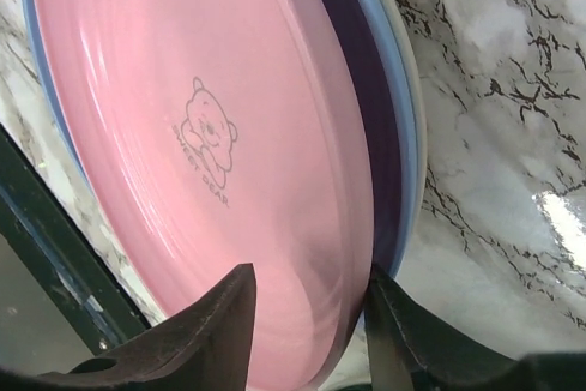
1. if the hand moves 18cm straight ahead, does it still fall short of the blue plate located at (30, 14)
no
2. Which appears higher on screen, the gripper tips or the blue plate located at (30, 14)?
the blue plate located at (30, 14)
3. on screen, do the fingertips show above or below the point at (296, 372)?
above
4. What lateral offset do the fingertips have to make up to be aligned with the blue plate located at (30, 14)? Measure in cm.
12.2 to the left
